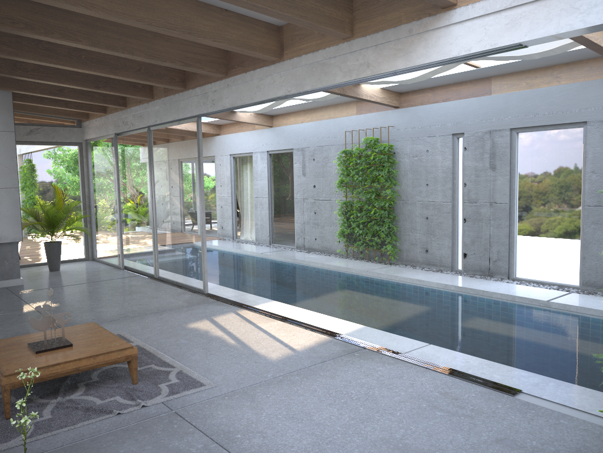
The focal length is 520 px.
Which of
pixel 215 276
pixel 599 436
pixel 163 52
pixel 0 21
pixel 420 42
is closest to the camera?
pixel 599 436

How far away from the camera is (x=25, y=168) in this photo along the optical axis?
11.1 meters

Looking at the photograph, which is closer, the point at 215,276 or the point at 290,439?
the point at 290,439

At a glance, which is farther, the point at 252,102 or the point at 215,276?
the point at 215,276

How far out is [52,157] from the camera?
11.4 meters

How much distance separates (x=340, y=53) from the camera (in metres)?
5.29

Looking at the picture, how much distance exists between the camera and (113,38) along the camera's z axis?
19.6 feet

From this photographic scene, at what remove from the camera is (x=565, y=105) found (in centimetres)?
776

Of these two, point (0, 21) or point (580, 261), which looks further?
point (580, 261)

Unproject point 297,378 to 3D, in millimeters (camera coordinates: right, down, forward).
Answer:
(-39, 1350, 4648)

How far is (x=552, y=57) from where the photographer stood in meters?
7.53

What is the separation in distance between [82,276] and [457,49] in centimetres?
824

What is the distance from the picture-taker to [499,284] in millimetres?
8370

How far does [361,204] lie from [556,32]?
284 inches

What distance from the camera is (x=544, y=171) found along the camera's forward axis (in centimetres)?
814

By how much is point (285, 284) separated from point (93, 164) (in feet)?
18.0

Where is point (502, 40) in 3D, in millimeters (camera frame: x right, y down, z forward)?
(1526, -1409, 3974)

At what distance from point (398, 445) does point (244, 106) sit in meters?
4.80

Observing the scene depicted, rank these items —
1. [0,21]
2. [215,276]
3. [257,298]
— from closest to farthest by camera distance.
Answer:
[0,21] < [257,298] < [215,276]

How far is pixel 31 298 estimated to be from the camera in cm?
812

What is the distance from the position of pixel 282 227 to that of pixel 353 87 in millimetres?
4990

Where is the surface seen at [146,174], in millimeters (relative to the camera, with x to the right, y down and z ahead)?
(-2834, -956, 9575)

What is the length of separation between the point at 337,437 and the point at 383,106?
8.15m
